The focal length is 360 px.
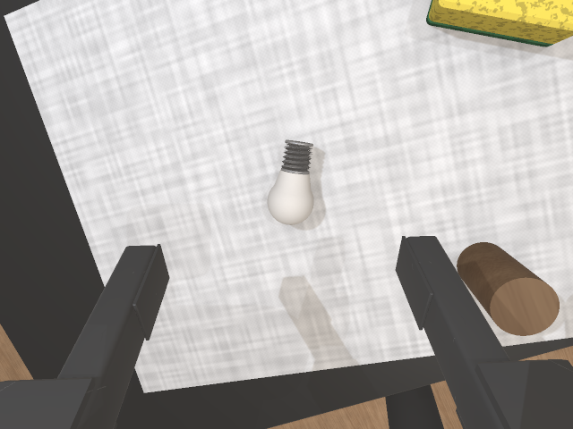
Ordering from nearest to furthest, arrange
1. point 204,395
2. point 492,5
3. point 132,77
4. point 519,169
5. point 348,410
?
point 492,5 < point 519,169 < point 132,77 < point 204,395 < point 348,410

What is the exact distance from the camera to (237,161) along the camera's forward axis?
22.8 centimetres

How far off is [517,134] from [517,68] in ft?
0.112

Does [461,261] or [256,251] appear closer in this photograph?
[461,261]

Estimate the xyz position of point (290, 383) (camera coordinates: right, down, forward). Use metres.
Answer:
(0.003, 0.119, 0.256)

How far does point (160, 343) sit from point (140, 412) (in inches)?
2.62

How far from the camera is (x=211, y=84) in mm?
220

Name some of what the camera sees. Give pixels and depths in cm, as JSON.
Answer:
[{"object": "cylinder", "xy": [508, 290], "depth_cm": 16.3}, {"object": "bulb", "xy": [293, 186], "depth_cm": 20.1}]

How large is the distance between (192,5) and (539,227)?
236 millimetres

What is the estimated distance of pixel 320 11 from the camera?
0.660ft

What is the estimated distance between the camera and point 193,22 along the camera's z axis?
21.4cm

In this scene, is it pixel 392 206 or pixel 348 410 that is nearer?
pixel 392 206

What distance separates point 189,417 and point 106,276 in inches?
4.90

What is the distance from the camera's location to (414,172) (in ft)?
0.692

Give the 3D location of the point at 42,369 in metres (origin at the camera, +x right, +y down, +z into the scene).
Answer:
(-0.196, 0.125, 0.293)

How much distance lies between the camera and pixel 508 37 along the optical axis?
184 mm

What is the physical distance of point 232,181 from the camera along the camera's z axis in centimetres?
23.1

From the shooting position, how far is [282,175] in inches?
8.02
